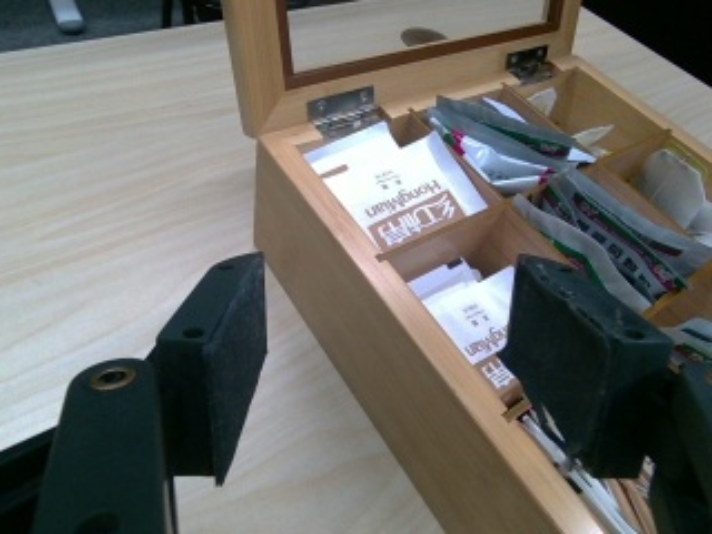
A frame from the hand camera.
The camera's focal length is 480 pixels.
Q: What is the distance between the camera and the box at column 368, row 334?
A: Close to 189 millimeters.
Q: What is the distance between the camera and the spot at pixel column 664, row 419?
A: Close to 69 millimeters.
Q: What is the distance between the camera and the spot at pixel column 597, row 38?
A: Close to 511 millimeters.
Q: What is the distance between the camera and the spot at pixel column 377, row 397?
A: Close to 203 millimeters.
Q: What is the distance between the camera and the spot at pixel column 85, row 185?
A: Close to 270 millimeters.
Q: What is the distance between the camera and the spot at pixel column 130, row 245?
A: Close to 251 millimeters.
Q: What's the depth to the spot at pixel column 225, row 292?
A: Close to 84 millimeters.
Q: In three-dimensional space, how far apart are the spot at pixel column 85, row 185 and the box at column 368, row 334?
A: Estimated: 192 millimeters.
